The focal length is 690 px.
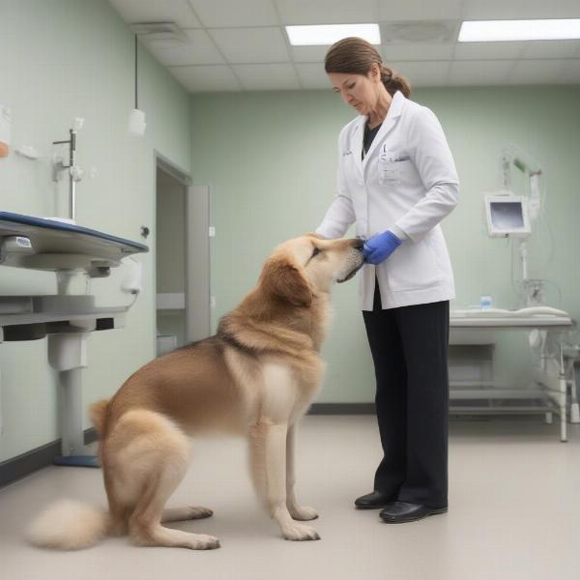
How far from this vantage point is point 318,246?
7.39ft

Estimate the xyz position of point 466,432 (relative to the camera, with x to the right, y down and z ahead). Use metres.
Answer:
(1.13, 0.92, 4.41)

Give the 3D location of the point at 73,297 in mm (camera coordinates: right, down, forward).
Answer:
(-943, 32, 2994)

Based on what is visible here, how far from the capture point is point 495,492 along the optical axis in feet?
9.27

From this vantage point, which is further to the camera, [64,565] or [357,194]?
[357,194]

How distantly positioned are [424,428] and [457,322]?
1.82 meters

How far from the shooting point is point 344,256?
2.25 m

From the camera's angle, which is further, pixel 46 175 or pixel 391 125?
pixel 46 175

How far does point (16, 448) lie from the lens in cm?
309

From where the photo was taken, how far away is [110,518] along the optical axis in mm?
2096

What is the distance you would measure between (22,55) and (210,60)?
2.11 metres

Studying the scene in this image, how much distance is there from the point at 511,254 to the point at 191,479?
11.7 feet

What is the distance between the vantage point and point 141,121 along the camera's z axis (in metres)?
4.26

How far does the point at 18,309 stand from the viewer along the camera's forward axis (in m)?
2.81

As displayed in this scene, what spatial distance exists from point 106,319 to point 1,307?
1.74 ft

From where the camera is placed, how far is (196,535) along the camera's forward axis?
2100 mm

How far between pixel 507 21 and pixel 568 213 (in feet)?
5.97

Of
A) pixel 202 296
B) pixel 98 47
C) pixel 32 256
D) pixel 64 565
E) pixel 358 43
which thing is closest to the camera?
pixel 64 565

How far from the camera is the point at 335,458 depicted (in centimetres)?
355

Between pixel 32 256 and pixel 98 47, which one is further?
pixel 98 47

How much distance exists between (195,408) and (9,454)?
4.52 ft

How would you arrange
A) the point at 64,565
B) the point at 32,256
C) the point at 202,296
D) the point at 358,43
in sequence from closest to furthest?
the point at 64,565 < the point at 358,43 < the point at 32,256 < the point at 202,296

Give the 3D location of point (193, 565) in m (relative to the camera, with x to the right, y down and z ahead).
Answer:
(-0.27, 0.78, 1.94)
